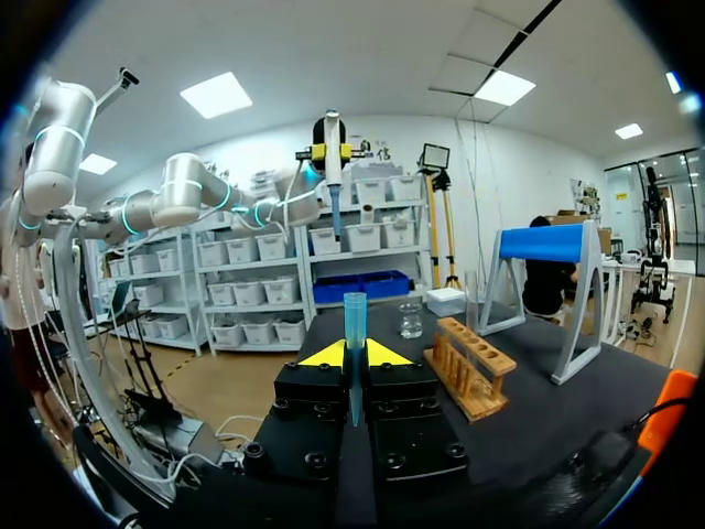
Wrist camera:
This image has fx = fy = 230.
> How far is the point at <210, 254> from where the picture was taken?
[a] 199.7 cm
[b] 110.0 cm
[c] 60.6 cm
[a]
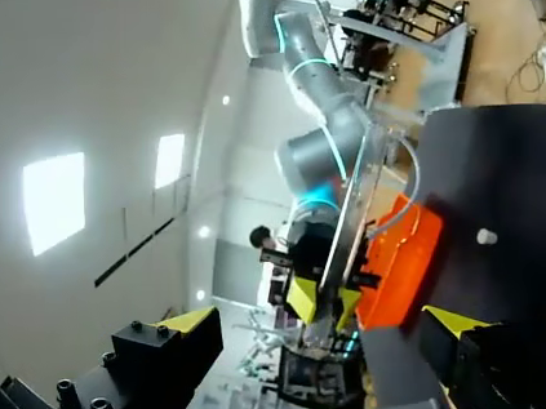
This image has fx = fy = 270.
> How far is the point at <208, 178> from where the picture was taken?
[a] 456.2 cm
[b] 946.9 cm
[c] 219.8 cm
[a]
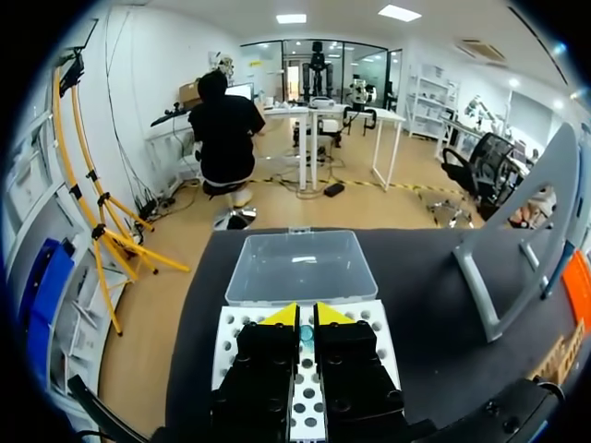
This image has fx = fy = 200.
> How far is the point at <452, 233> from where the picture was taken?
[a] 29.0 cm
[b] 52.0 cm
[a]
